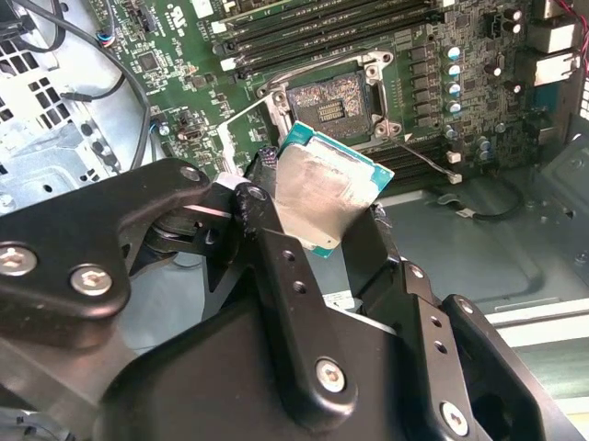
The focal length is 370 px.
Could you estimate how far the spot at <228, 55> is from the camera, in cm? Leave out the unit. 25.4
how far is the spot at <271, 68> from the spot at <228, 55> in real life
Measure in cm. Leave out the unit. 3.2
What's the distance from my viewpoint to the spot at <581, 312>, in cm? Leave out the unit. 19.7
